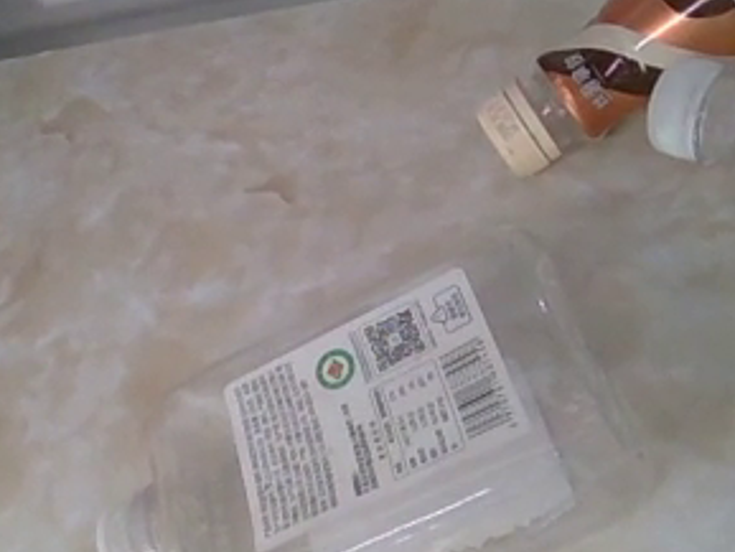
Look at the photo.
(1) i need the depth for pixel <698, 382>
Reply in plain English.
Solution: Maybe 30.7 cm.
(2) Along the viewing direction, how far away is pixel <41, 82>? Reply in plain English.
Solution: Approximately 55.7 cm.
(3) I need the actual distance from pixel <433, 380> to pixel <41, 82>, not the on-screen one. Reply in plain English.
Solution: approx 36.4 cm
(4) Is the separation between pixel <268, 64> and the camera under 70 cm?
Solution: Yes
